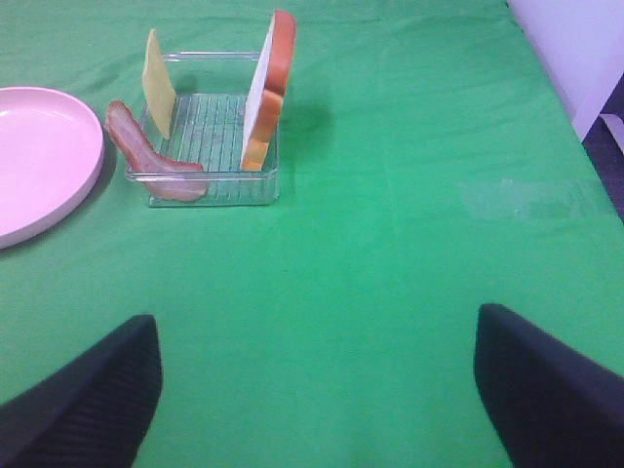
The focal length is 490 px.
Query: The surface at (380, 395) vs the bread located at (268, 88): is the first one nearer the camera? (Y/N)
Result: Y
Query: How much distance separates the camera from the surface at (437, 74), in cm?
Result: 60.3 cm
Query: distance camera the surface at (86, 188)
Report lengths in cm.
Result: 44.8 cm
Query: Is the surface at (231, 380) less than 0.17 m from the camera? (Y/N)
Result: N
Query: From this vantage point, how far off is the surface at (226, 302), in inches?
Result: 15.6 in
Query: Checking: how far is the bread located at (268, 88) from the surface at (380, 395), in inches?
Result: 10.2 in
